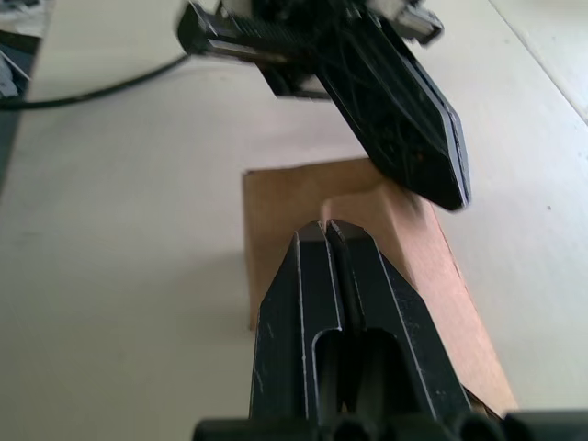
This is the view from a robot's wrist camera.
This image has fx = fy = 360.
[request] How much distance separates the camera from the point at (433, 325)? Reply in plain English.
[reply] Around 6.1 cm.
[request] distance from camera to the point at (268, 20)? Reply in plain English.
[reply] Roughly 12.9 cm.
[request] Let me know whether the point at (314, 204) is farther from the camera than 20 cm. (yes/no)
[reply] No.
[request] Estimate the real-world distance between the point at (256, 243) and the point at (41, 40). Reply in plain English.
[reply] That's roughly 24.4 cm.
